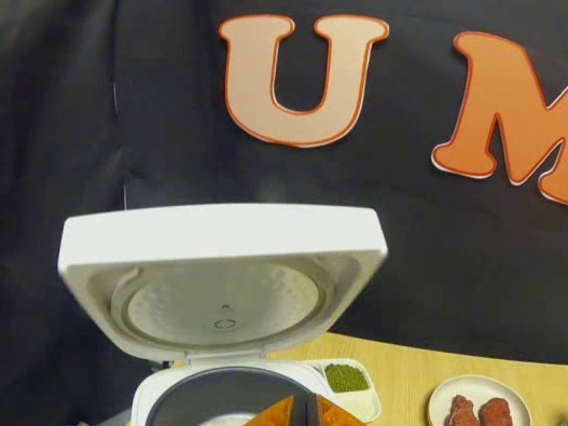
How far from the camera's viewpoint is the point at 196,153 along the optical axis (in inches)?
29.60

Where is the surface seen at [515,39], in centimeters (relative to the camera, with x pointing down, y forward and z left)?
(-35.4, 41.3, -37.4)

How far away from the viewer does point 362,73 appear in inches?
21.63

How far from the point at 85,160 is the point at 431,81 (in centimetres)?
72.1

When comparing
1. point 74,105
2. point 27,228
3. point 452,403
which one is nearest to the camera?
point 452,403

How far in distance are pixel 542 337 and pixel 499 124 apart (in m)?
0.513

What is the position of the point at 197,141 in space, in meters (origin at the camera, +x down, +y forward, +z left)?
(-0.184, 0.741, 0.192)

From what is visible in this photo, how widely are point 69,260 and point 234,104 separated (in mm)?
604

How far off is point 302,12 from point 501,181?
50.0 cm

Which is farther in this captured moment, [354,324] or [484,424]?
[354,324]

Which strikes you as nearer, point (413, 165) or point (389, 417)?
point (389, 417)

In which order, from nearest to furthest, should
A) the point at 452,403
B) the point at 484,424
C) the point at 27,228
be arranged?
the point at 484,424, the point at 452,403, the point at 27,228

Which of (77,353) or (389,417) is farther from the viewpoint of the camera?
(77,353)

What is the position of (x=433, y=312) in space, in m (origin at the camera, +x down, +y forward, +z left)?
(0.229, 0.644, -0.314)

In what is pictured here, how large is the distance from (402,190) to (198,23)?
58.5 cm

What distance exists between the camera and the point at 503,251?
0.548 meters

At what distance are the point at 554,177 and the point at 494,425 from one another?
1.620 feet

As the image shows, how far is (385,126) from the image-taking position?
568mm

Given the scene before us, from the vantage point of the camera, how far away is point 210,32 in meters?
0.635

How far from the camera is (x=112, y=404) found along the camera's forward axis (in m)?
0.807

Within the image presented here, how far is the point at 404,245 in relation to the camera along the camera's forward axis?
62.6 centimetres

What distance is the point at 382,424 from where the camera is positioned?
42.7 centimetres

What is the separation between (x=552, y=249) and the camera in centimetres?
50.2
